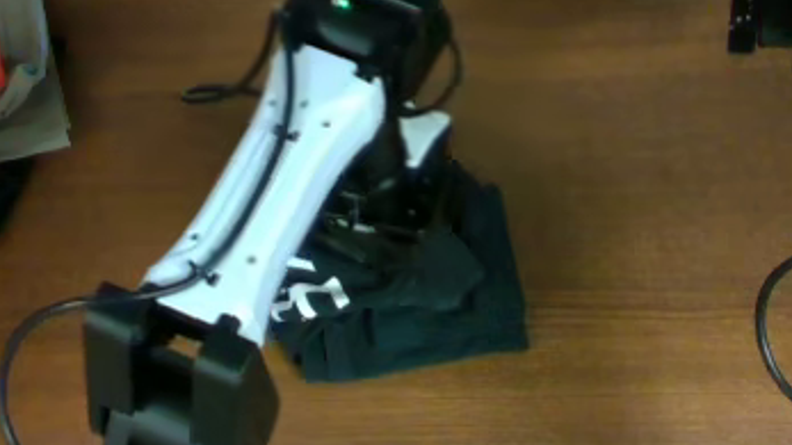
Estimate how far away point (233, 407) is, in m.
0.530
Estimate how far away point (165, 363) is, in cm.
58.6
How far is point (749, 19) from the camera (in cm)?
82.1
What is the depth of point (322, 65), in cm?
59.3
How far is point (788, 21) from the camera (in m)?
0.797
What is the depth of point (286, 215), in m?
0.560
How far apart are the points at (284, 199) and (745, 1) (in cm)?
45.6
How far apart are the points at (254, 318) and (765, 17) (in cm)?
49.0
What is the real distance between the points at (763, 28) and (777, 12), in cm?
1.6
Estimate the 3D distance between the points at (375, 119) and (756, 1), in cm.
37.6
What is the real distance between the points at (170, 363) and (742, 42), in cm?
52.2
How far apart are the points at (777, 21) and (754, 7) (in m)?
0.029
